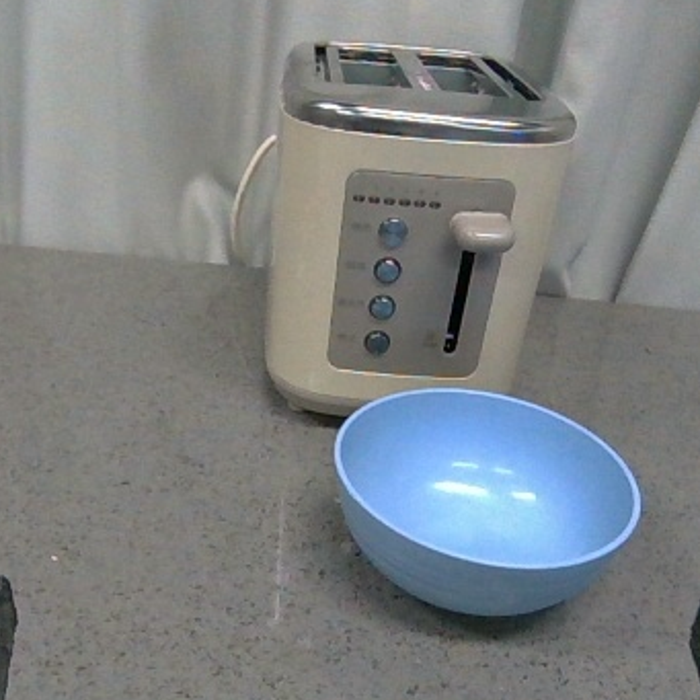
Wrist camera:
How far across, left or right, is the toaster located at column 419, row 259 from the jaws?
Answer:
My estimate is 0.07 m right.
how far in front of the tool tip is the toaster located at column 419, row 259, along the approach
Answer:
0.34 m forward.
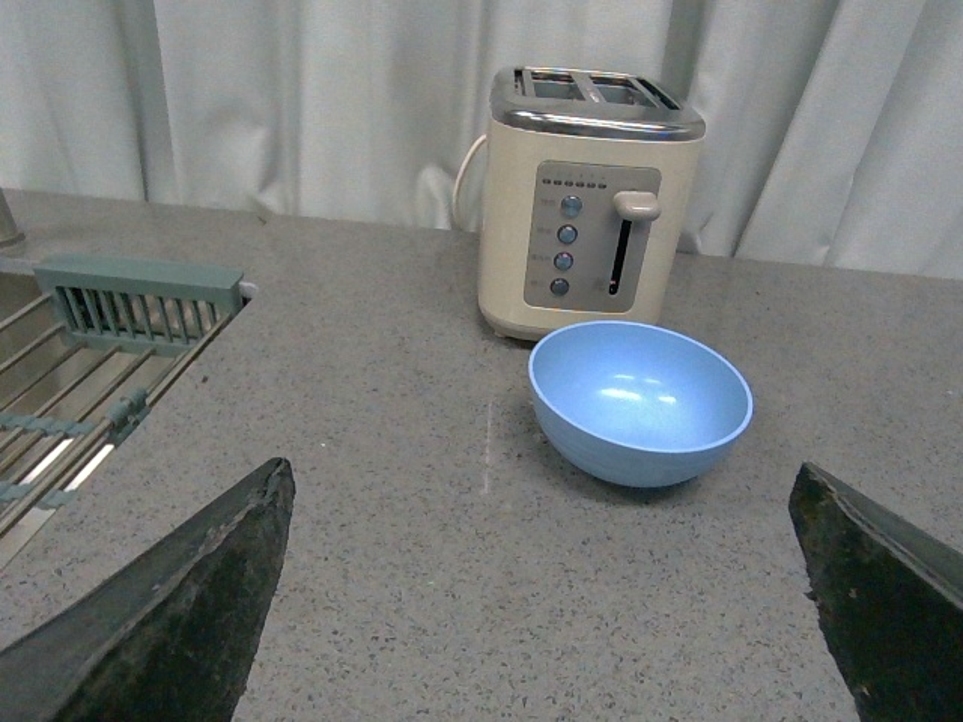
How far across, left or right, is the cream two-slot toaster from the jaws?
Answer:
My estimate is 0.07 m right.
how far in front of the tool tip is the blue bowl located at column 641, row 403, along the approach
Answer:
0.27 m forward.
